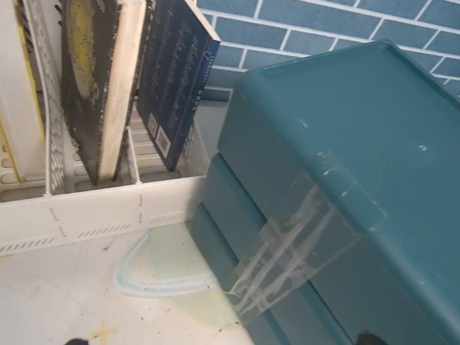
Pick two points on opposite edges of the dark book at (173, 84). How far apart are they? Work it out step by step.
Physical size: about 18.9 cm
Edge pixels: (159, 153), (192, 0)
Size in the image = sqrt((192 - 159)^2 + (153 - 0)^2) = 157 px
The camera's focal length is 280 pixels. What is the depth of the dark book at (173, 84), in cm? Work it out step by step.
Distance = focal length * physical size / size in the image = 280 * 18.9 / 157 = 33.7 cm
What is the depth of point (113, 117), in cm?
29.3
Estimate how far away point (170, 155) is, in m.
0.38
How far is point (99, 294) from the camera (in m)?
0.30
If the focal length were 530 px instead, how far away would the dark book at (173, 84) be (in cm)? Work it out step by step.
Distance = focal length * physical size / size in the image = 530 * 18.9 / 157 = 63.8 cm
